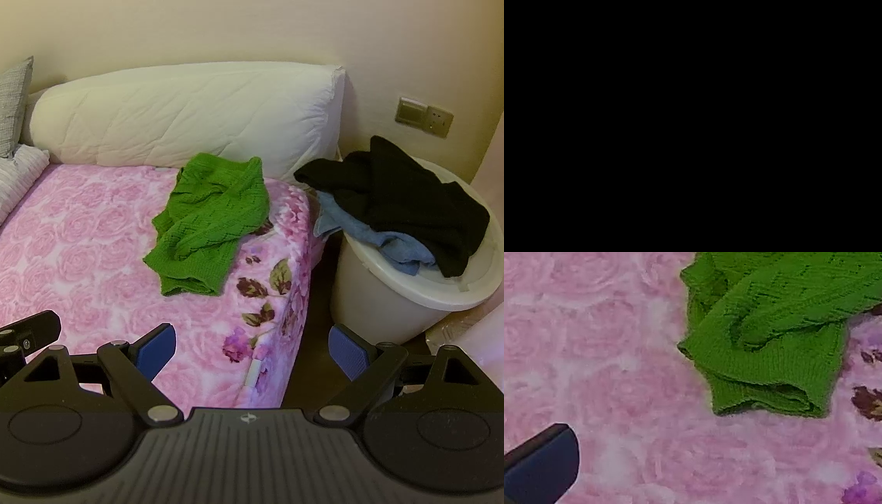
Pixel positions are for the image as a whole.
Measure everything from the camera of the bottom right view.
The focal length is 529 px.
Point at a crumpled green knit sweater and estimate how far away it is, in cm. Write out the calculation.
Location: (789, 288)
Opposite edges: (680, 274), (868, 310)
Span in pixels = √((868 − 680)² + (310 − 274)²) = 191 px
Real span ≈ 23.0 cm
Depth = focal length × real span ÷ span in pixels = 529 × 23.0 ÷ 191 = 63.7 cm
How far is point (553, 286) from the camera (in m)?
0.655
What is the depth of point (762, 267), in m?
0.639
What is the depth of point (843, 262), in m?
0.614
